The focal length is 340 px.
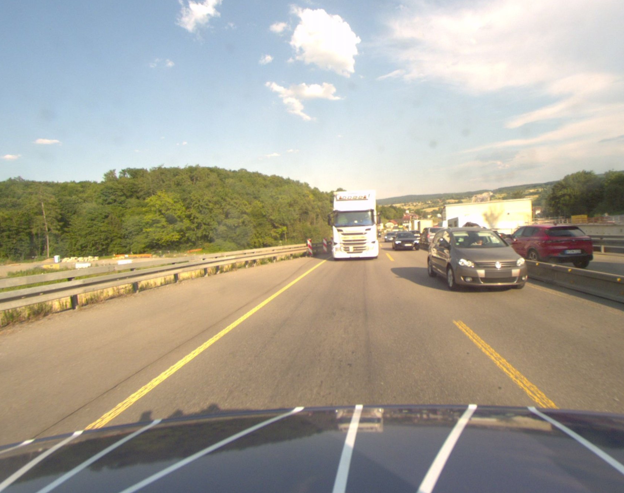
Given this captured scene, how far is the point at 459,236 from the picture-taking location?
9.50 meters

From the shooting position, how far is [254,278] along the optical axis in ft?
44.3

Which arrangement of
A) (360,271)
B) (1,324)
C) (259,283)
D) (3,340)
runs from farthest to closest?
1. (360,271)
2. (259,283)
3. (1,324)
4. (3,340)

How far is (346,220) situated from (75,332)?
1399cm

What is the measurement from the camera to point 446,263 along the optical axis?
8.42 metres

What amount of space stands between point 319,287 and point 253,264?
9.30m

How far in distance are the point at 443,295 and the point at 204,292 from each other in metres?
7.00

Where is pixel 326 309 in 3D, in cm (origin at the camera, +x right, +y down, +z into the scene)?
(39, 135, 735)

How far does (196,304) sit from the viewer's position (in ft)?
29.0

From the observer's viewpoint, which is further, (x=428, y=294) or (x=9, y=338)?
(x=428, y=294)

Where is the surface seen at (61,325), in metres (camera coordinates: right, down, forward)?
(-4.86, 1.54, 7.51)

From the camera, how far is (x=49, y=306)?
737 centimetres

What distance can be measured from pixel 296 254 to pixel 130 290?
518 inches

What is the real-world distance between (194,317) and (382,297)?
418 centimetres

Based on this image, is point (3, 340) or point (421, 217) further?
point (421, 217)

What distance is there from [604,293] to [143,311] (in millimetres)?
9938

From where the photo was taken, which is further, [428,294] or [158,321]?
[428,294]

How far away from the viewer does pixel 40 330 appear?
23.2ft

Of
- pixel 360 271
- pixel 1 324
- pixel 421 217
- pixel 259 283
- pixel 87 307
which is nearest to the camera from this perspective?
pixel 1 324

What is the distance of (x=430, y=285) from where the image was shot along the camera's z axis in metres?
9.35

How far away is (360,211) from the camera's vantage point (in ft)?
57.4

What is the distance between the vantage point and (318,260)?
66.6ft

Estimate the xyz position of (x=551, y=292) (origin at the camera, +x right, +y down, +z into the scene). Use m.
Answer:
(5.88, 1.14, 7.48)
